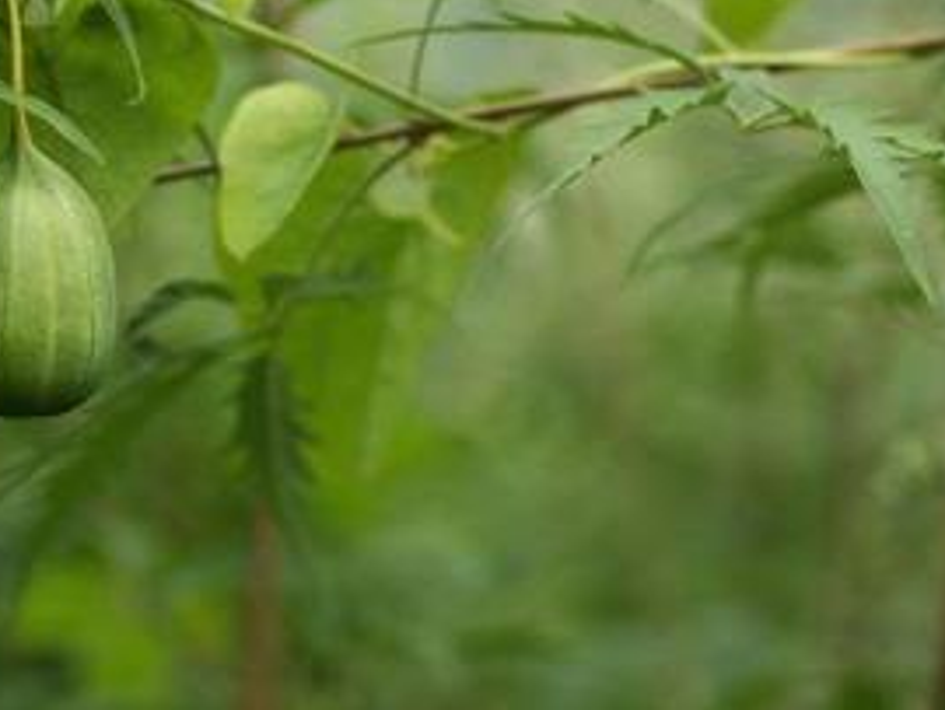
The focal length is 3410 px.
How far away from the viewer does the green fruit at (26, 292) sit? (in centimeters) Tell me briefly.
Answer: The depth is 59.3 cm.
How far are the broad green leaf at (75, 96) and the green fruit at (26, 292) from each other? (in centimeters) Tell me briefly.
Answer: 8.4 cm
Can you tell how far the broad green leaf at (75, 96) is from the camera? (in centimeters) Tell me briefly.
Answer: Roughly 66.9 cm from the viewpoint.
